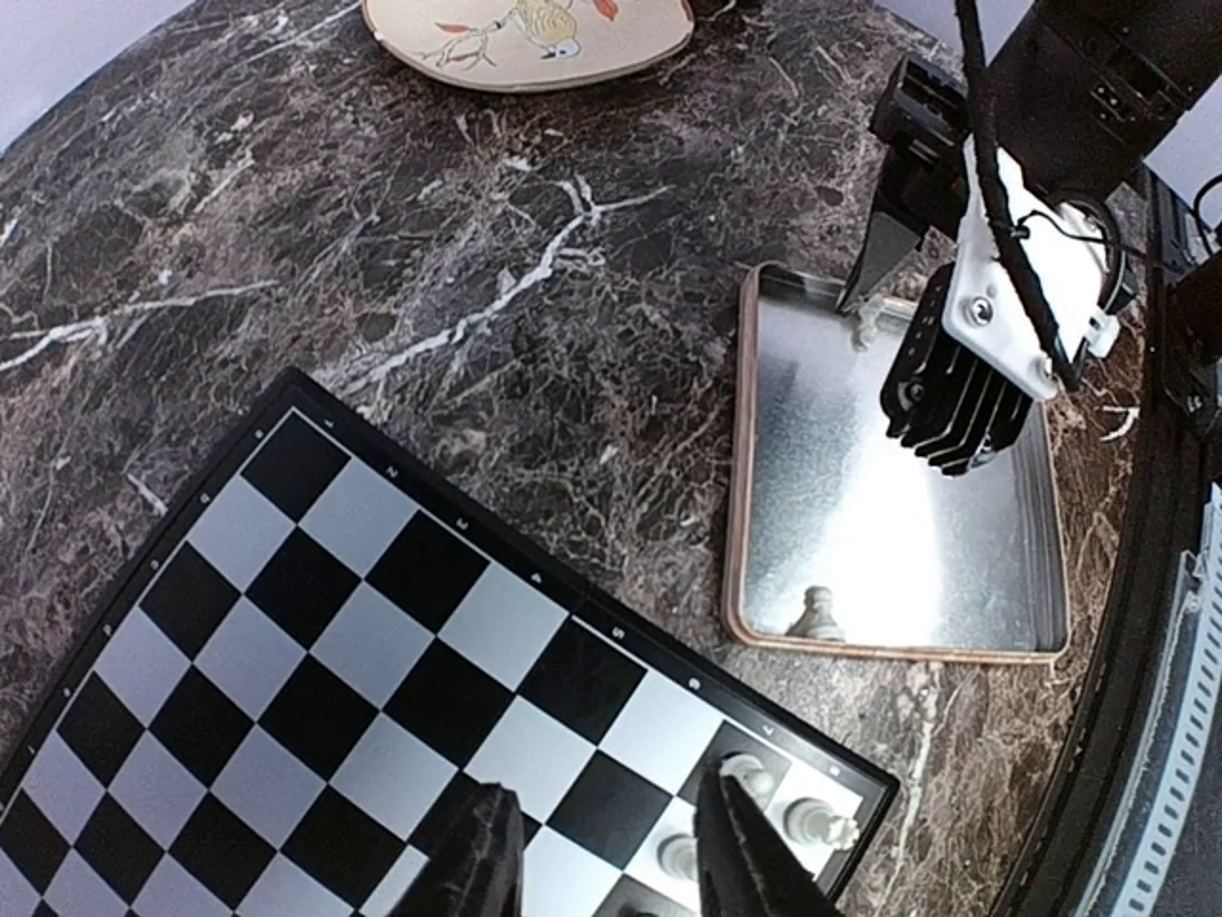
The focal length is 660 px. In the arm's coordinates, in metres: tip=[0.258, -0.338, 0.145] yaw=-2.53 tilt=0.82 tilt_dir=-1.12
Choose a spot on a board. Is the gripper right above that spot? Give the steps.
Board: at (333, 648)
Going straight down, the gripper lands at: (552, 760)
Error right in the picture ~ -0.074 m
Error up in the picture ~ 0.034 m
Picture right, in the arm's axes = (cos(yaw), sin(yaw)) = (cos(-2.53), sin(-2.53)) = (-0.819, -0.574)
Picture up, in the arm's axes = (-sin(yaw), cos(yaw)) = (0.574, -0.819)
Move = error right * picture right + error up * picture up = -0.074 * (-0.819, -0.574) + 0.034 * (0.574, -0.819) = (0.080, 0.015) m
Target = tip + move = (0.258, -0.338) + (0.080, 0.015) = (0.338, -0.323) m
Distance to move = sqrt(0.080**2 + 0.015**2) = 0.081 m
Lined up (within 0.02 m)? 0.081 >= 0.02, so no
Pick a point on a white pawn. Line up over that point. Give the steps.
White pawn: at (812, 822)
Going straight down, the gripper lands at: (552, 760)
Error right in the picture ~ 0.086 m
Error up in the picture ~ -0.027 m
Picture right, in the arm's axes = (cos(yaw), sin(yaw)) = (cos(-2.53), sin(-2.53)) = (-0.819, -0.574)
Picture up, in the arm's axes = (-sin(yaw), cos(yaw)) = (0.574, -0.819)
Move = error right * picture right + error up * picture up = 0.086 * (-0.819, -0.574) + (-0.027) * (0.574, -0.819) = (-0.086, -0.027) m
Target = tip + move = (0.258, -0.338) + (-0.086, -0.027) = (0.172, -0.365) m
Distance to move = sqrt((-0.086)**2 + (-0.027)**2) = 0.090 m
Lined up before the move (within 0.02 m)? 0.090 >= 0.02, so no
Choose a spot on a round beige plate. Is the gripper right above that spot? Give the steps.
Round beige plate: at (499, 46)
Going straight down, the gripper lands at: (552, 760)
Error right in the picture ~ -0.037 m
Error up in the picture ~ 0.358 m
Picture right, in the arm's axes = (cos(yaw), sin(yaw)) = (cos(-2.53), sin(-2.53)) = (-0.819, -0.574)
Picture up, in the arm's axes = (-sin(yaw), cos(yaw)) = (0.574, -0.819)
Move = error right * picture right + error up * picture up = -0.037 * (-0.819, -0.574) + 0.358 * (0.574, -0.819) = (0.236, -0.272) m
Target = tip + move = (0.258, -0.338) + (0.236, -0.272) = (0.494, -0.610) m
Distance to move = sqrt(0.236**2 + (-0.272)**2) = 0.360 m
Lined up (within 0.02 m)? 0.360 >= 0.02, so no
